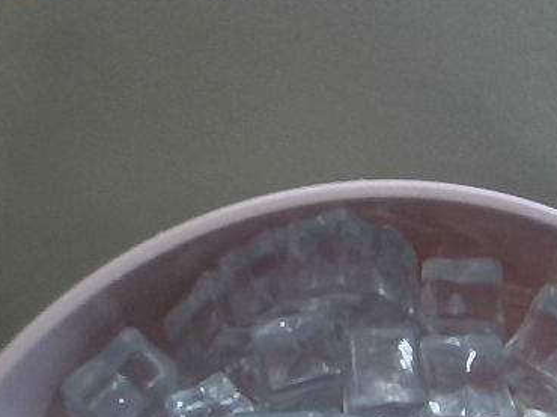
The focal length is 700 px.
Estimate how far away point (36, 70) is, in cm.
23.2
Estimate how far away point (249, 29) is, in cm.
23.7
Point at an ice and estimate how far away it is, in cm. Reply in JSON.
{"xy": [461, 291], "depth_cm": 18.9}
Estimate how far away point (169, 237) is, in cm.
13.6
